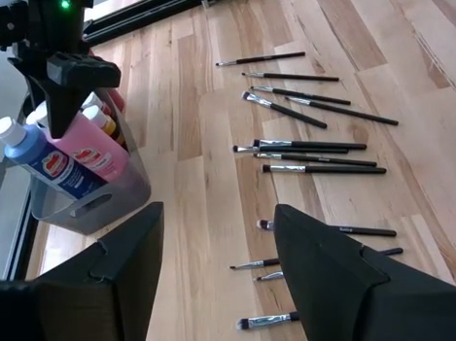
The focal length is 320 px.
**Question:** If someone accidentally deleted half the image and the white cap @ (9, 131) survived, which half went, left or right?
**Answer:** Right.

**Question:** Which direction, right or left, do you sweep the blue bottle @ (28, 150) to get it closer to the gripper, as the camera sees it?
**Answer:** Right.

**Question:** If this image were projected onto a thin translucent screen, which side of the pink paint bottle @ (85, 142) would the white cap @ (9, 131) seem to be on, right or left, to someone standing behind the screen?
**Answer:** Right.

